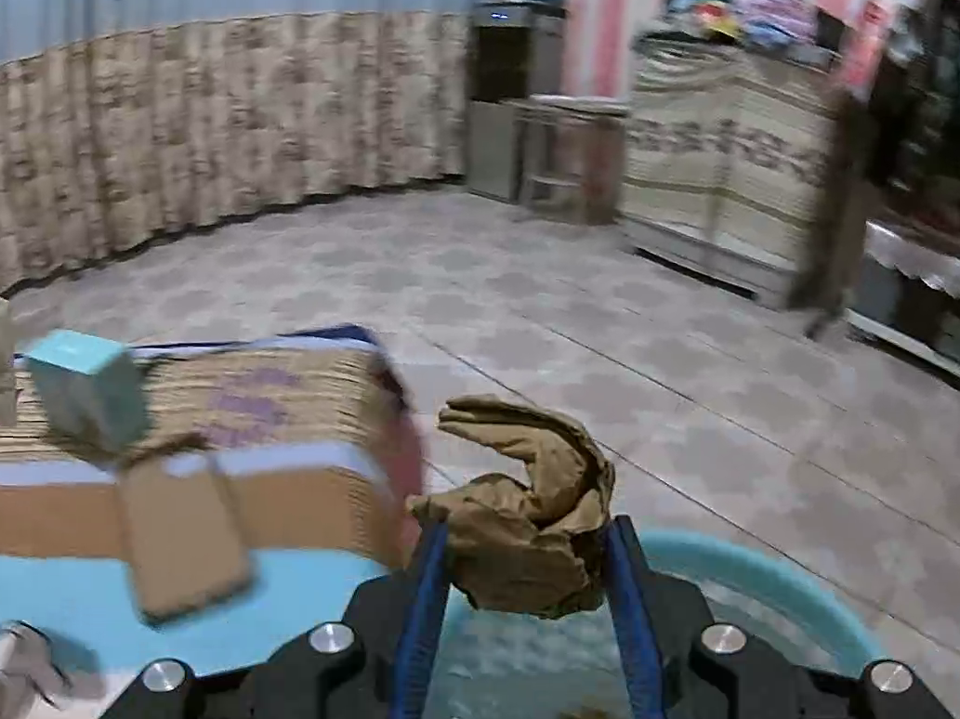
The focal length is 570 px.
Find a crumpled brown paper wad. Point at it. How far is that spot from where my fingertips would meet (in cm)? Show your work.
Where the fingertips would meet: at (529, 540), depth ≈ 12.9 cm
Crumpled brown paper wad: at (526, 517), depth ≈ 11.2 cm
Forward = object depth - fingertip depth = 11.2 - 12.9 = -1.7 cm
Right of the fingertips ≈ -0.1 cm
Down from the fingertips ≈ -1.0 cm
Distance = √(forward² + right² + down²) = √((-1.7)² + (-0.1)² + (-1.0)²) = 2.0 cm
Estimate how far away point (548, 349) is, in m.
1.508
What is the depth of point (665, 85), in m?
1.812
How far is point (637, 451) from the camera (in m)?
1.171
